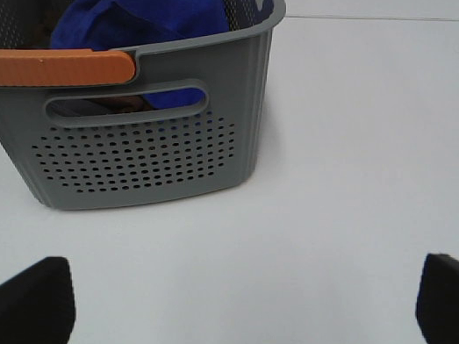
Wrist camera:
(1) alignment move for the towel at (x=133, y=17) (centimetres)?
Solution: left: 11.2; up: 6.3
(2) whats the distance to the orange handle at (x=51, y=67) from the gripper fingers
I need it in centimetres. Number only.
Solution: 23.9
(3) Say whether the arm needs to shift left or right to align with the basket at (x=143, y=156).
Solution: left
(4) Tell me the along-axis distance from the gripper's tips to the basket at (x=143, y=156). I need it in centimetres. Number only.
Solution: 26.6
(5) Quick one: depth of the towel at (x=133, y=17) (centimetres)? Number only.
Solution: 45.6
